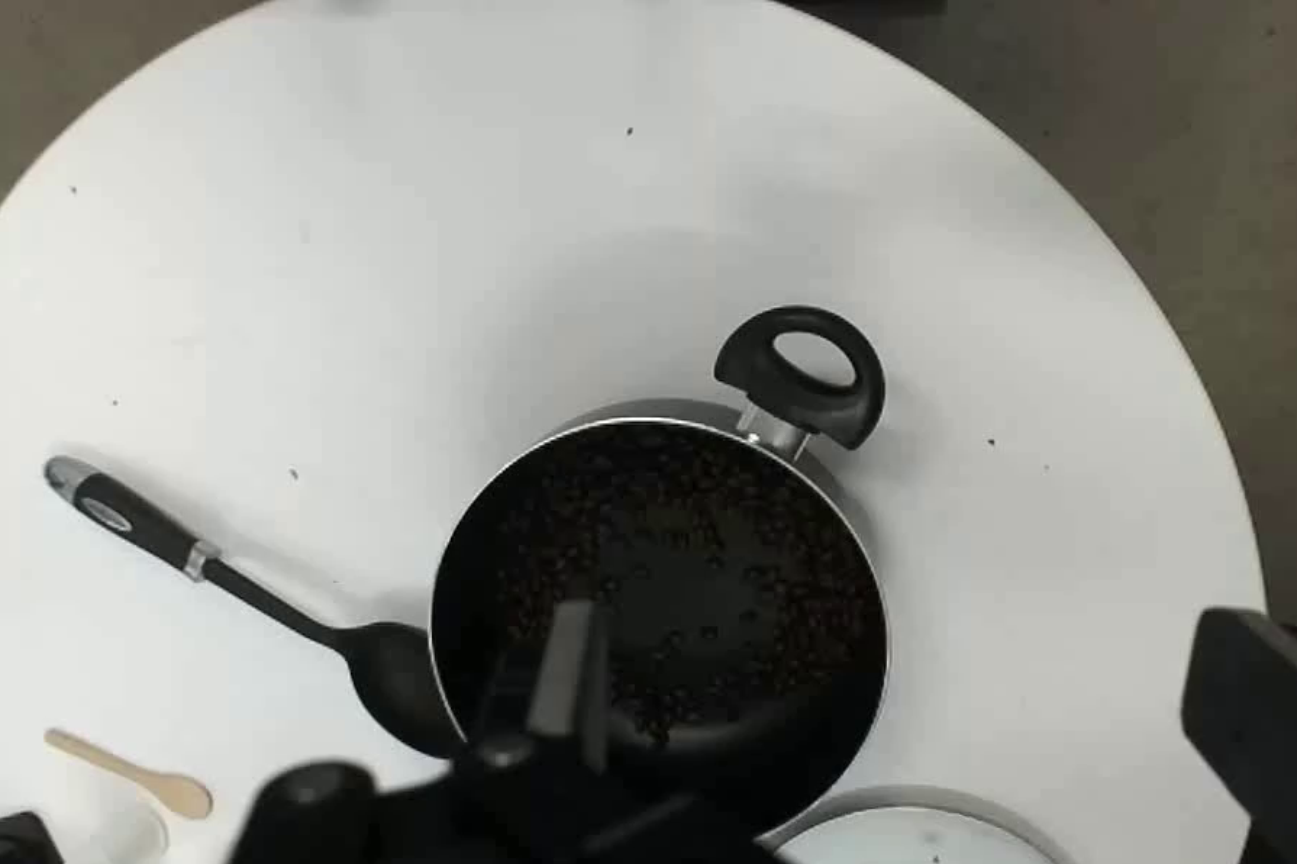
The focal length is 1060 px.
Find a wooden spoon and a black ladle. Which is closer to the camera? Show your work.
Wooden spoon: pixel (174, 787), depth ≈ 75.4 cm
Black ladle: pixel (380, 647), depth ≈ 68.4 cm
Comparison: 68.4 < 75.4
Closer: black ladle
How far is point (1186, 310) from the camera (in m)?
1.268
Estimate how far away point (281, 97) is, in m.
0.606
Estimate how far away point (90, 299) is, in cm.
65.8
